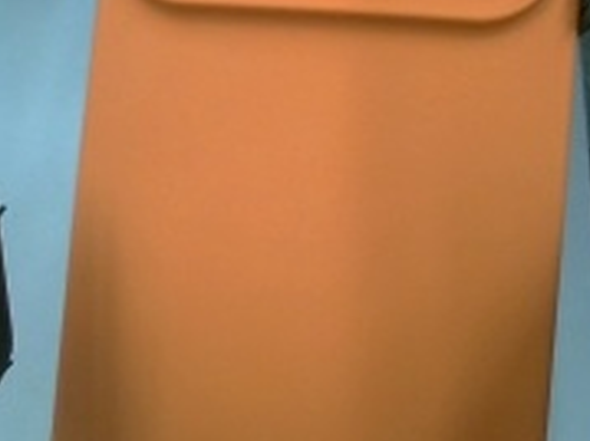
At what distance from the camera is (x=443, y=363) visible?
3.97 inches

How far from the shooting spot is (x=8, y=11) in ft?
0.889

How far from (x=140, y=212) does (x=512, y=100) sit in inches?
2.18

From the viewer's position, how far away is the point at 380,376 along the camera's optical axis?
3.98 inches

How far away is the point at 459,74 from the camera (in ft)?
0.331

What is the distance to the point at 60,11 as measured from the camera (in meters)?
0.271

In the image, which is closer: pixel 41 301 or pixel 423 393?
pixel 423 393

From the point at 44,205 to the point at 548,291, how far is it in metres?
0.176

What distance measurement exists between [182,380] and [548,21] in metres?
0.073

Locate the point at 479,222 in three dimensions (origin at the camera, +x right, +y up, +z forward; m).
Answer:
(0.026, 0.000, 0.101)

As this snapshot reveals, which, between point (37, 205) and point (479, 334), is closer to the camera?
point (479, 334)

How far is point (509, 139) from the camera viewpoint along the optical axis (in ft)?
0.330

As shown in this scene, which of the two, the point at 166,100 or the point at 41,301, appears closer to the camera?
the point at 166,100

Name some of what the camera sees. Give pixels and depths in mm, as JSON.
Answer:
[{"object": "case", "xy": [331, 241], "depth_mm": 101}]

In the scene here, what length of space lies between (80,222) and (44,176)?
0.470ft

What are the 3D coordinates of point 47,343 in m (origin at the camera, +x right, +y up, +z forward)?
(-0.073, -0.036, 0.210)

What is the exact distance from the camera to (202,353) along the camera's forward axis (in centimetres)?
10.3

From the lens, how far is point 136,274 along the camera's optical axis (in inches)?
4.06
